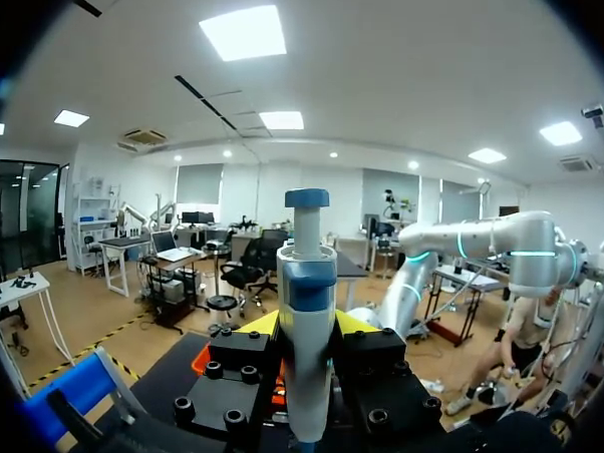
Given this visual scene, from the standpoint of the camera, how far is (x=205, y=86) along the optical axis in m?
1.838

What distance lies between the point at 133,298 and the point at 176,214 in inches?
59.15

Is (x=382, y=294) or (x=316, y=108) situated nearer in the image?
(x=316, y=108)

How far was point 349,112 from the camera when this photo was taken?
2.523 metres

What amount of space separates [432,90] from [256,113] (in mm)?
2308

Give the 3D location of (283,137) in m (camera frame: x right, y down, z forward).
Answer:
(-0.340, -1.621, 3.644)

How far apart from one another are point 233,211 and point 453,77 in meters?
5.339

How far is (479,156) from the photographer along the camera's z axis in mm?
2920

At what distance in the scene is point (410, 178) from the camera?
5.257m

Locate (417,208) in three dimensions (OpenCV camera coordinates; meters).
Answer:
(3.216, -0.505, 5.298)

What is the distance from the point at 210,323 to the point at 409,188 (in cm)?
555.8

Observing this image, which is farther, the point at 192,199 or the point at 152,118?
the point at 192,199

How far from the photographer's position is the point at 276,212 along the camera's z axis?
5343 mm

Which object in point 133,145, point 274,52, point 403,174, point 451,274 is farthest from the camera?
point 403,174

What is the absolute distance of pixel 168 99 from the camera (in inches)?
76.25

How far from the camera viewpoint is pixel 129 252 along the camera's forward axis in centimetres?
371.7

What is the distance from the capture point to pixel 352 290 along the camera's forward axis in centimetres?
187.4

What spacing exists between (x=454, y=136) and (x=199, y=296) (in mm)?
4528

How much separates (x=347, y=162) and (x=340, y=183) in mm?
597

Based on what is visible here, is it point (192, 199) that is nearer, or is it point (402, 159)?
point (402, 159)

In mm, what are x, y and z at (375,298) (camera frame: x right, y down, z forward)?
(1185, 1150, 3147)

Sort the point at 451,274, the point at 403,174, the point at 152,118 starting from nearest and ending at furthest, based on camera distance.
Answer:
the point at 451,274
the point at 152,118
the point at 403,174

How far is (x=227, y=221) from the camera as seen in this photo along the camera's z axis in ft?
17.726
